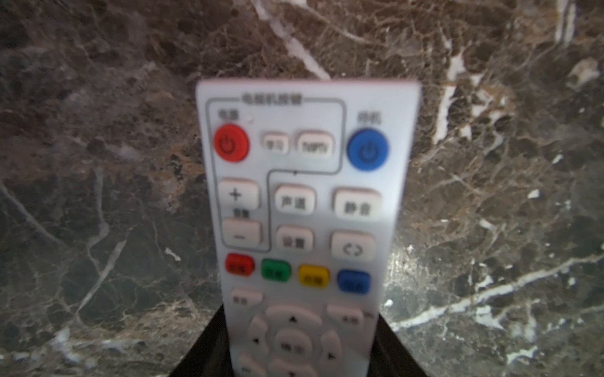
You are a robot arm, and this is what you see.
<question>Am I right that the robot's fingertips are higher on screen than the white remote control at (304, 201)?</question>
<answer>no</answer>
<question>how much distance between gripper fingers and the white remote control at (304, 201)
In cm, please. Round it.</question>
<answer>6</answer>
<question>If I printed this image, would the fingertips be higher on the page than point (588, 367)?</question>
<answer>yes</answer>
